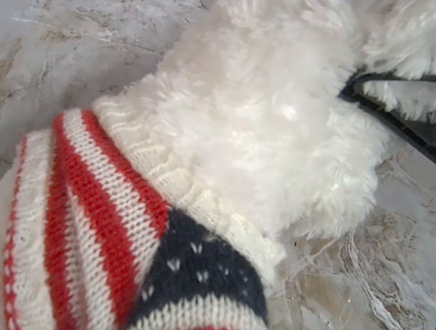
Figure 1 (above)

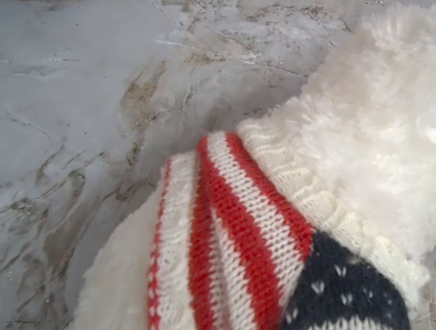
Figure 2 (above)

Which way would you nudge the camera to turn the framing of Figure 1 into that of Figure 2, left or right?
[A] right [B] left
B
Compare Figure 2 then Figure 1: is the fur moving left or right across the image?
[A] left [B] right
A
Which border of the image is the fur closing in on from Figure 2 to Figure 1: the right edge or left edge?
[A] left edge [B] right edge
A
